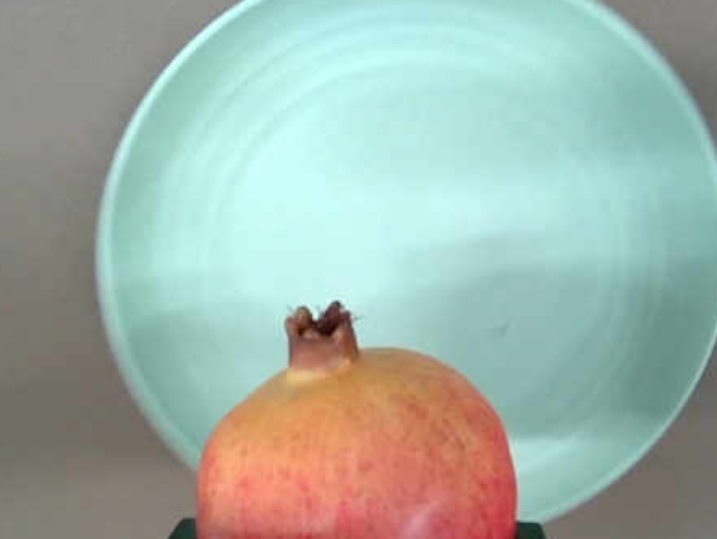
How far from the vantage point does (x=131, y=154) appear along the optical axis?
0.740ft

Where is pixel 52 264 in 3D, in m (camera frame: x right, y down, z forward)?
(-0.123, -0.001, 0.263)

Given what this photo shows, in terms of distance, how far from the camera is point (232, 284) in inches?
9.93

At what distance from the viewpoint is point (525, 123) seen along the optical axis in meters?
0.228

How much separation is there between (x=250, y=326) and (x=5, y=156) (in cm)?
11.1

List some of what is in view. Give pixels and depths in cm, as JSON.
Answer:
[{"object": "green plate", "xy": [420, 170], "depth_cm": 23.7}, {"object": "pomegranate", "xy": [356, 518], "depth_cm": 11.1}]

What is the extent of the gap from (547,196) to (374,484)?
0.513 feet

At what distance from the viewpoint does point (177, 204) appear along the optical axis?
239 millimetres

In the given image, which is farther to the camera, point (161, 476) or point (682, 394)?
point (161, 476)

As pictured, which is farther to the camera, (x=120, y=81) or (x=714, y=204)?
(x=120, y=81)

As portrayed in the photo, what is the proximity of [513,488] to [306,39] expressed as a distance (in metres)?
0.163

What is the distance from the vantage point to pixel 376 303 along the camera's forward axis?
0.254 m

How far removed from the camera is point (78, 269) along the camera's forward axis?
0.263m

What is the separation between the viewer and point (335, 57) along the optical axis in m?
0.224

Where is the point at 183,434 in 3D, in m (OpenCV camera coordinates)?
(-0.071, 0.067, 0.256)

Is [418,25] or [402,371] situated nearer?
[402,371]

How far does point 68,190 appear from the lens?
0.827 feet

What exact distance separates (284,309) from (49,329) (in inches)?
4.01
